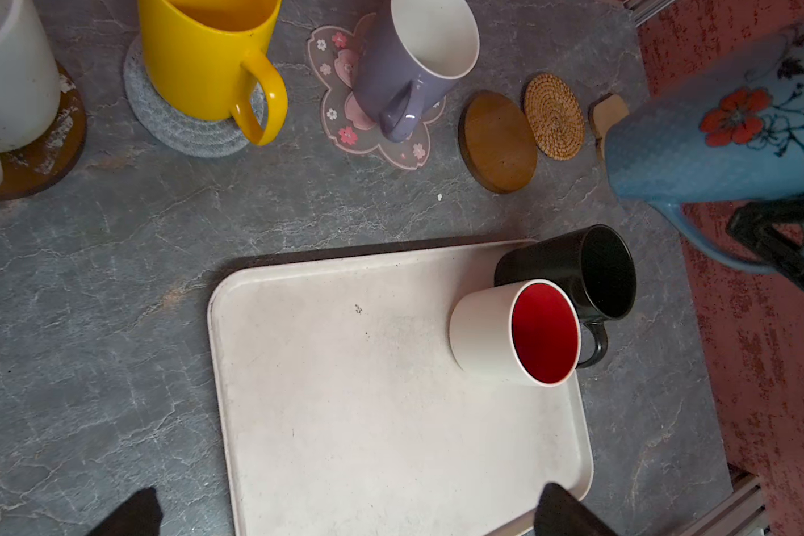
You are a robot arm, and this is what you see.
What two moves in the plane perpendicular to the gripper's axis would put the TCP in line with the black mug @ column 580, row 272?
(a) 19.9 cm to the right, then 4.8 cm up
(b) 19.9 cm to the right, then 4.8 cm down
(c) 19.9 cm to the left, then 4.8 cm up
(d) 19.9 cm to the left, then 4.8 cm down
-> b
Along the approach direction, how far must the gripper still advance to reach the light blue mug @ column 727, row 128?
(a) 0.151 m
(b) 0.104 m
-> a
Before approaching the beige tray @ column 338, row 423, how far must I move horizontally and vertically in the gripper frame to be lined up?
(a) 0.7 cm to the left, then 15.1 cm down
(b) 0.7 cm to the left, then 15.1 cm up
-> a
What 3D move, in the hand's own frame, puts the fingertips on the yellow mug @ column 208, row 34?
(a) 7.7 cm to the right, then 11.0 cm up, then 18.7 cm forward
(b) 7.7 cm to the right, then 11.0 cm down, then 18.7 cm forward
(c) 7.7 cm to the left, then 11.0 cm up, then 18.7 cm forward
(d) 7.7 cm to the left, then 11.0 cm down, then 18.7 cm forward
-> c
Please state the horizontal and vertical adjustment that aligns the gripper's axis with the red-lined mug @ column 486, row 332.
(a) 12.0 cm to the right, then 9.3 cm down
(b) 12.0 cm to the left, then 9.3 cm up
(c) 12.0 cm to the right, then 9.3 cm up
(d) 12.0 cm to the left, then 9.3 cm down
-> a
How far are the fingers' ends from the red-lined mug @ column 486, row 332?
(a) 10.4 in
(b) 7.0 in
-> a
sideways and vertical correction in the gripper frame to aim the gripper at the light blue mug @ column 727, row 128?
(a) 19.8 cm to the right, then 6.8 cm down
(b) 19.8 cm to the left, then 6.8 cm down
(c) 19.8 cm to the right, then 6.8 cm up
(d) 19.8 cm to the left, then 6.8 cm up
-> c
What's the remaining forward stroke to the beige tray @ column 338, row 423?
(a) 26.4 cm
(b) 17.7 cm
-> b
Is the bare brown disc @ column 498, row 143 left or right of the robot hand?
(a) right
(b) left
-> a
